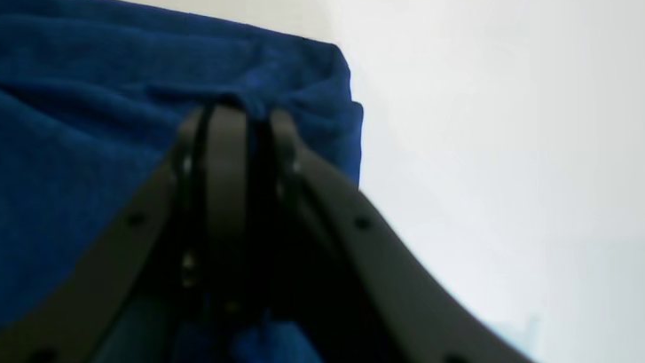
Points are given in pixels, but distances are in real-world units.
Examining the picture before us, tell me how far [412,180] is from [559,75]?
5.1 cm

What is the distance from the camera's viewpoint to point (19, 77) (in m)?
0.138

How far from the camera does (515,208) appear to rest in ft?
0.543

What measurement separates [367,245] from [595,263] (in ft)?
0.400

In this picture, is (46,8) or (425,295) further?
(46,8)

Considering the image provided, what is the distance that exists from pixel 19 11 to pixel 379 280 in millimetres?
141

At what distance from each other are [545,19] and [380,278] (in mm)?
114

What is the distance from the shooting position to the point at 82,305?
2.39 inches

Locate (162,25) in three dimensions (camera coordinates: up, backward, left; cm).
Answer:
(4.8, -14.4, 4.9)

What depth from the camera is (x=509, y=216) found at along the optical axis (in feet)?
0.545

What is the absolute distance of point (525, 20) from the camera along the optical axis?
0.497 ft

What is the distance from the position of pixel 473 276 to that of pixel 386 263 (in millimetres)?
106

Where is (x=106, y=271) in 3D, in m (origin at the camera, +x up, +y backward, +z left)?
(-0.013, -0.068, 0.032)

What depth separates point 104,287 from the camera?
0.064 metres

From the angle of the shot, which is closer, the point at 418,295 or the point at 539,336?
the point at 418,295

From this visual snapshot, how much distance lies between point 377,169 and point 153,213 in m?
0.094

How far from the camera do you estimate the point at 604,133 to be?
0.523 ft

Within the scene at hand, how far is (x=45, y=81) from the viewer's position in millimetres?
138

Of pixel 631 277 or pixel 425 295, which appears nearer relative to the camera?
pixel 425 295

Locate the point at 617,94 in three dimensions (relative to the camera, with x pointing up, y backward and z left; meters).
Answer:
(0.025, -0.156, -0.084)

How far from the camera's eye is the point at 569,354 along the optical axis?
17.8 cm
